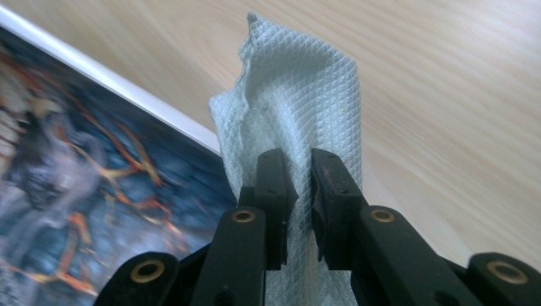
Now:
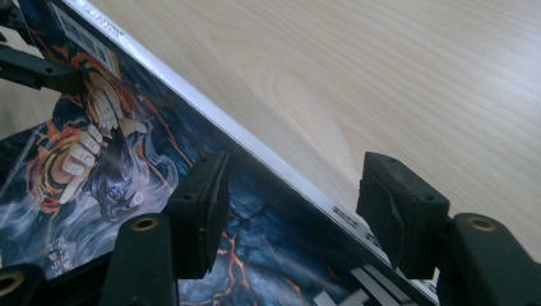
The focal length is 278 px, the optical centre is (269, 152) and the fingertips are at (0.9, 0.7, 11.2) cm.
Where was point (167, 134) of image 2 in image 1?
[79, 109]
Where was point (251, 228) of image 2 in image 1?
[183, 194]
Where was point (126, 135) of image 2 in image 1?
[42, 117]
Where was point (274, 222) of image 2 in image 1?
[205, 184]
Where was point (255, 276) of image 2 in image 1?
[192, 240]
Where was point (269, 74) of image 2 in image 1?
[201, 25]
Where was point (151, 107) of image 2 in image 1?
[52, 83]
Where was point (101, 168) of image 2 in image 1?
[21, 156]
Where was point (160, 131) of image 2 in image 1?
[72, 107]
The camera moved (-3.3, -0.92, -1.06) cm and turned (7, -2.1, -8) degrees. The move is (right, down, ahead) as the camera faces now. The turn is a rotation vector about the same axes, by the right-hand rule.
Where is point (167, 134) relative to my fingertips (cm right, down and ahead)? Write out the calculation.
Same point in image 1: (79, 109)
Lens distortion: small
Without the rotation = (79, 109) rotated by (-7, 2.1, 8) degrees = (102, 120)
Shift in x = 102 - 167 = -65 px
Pixels from centre = 102 - 269 = -167 px
Depth = (focal length * move right - pixels from centre * move ahead) / shift = (278 * (-3.3) - (-167) * (-1.06)) / (-65) = (-917.4 - 177.02) / (-65) = -1094.42 / (-65) = 16.8 cm
Right of the camera = (x - centre x) * depth / focal length = (167 - 269) * 16.8 / 278 = -6.2 cm
Down from the camera = (y - centre y) * depth / focal length = (134 - 152) * 16.8 / 278 = -1.1 cm
Offset = (right, down, depth) - fingertips = (-6.2, -1.1, 16.8) - (0.9, 0.7, 11.2) = (-7.1, -1.8, 5.6) cm
Is that point where the fingertips would close? no
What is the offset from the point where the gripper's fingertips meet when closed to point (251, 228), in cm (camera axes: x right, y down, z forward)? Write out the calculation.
Same point in image 1: (183, 194)
Lens distortion: small
Without the rotation = (183, 194) rotated by (-7, 2.1, 8) degrees = (185, 217)
Shift in x = 185 - 251 = -66 px
Pixels from centre = 185 - 269 = -84 px
Depth = (focal length * move right - pixels from centre * move ahead) / shift = (278 * (-3.3) - (-84) * (-1.06)) / (-66) = (-917.4 - 89.04) / (-66) = -1006.44 / (-66) = 15.2 cm
Right of the camera = (x - centre x) * depth / focal length = (251 - 269) * 15.2 / 278 = -1.0 cm
Down from the camera = (y - centre y) * depth / focal length = (228 - 152) * 15.2 / 278 = 4.2 cm
Offset = (right, down, depth) - fingertips = (-1.0, 4.2, 15.2) - (0.9, 0.7, 11.2) = (-1.9, 3.5, 4.0) cm
Is that point where the fingertips would close? no
